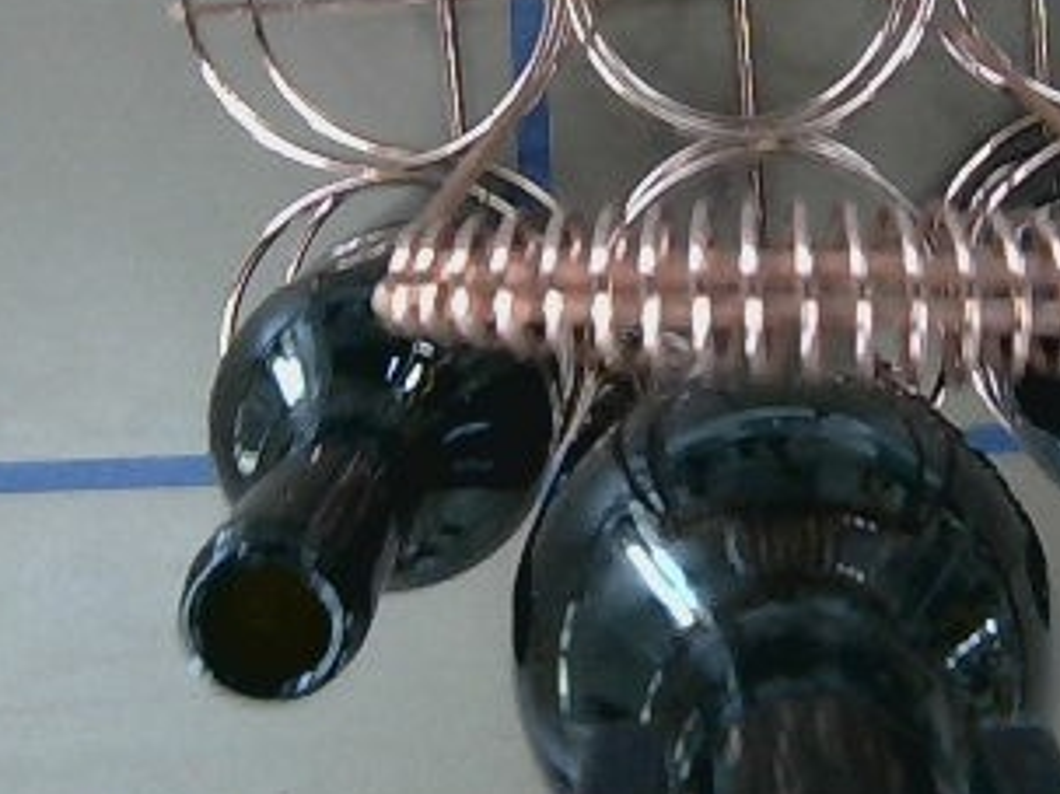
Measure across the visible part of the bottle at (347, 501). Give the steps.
Real span ≈ 6.2 cm
Endpoints: (211, 399), (446, 575)
Span in pixels = √((446 − 211)² + (575 − 399)²) = 294 px
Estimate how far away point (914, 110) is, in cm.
48.1
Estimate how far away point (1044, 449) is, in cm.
34.4
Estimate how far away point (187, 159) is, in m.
0.485
